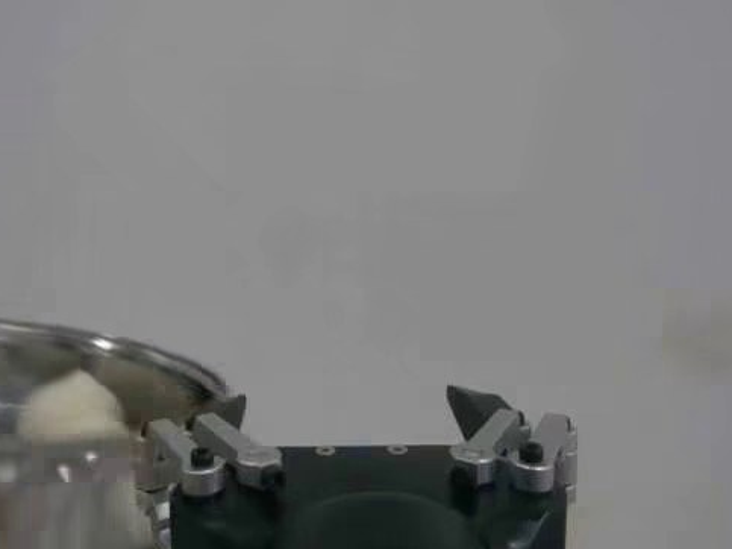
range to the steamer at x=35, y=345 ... 16 in
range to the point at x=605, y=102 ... 22 in
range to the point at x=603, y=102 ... 22 in
